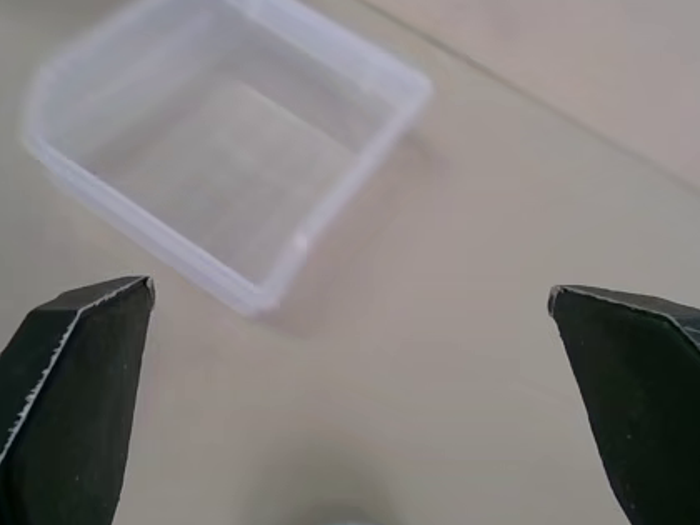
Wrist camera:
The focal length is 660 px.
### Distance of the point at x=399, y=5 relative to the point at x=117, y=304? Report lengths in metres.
0.320

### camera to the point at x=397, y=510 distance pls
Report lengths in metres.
0.204

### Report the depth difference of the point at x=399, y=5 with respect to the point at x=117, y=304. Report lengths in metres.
0.279

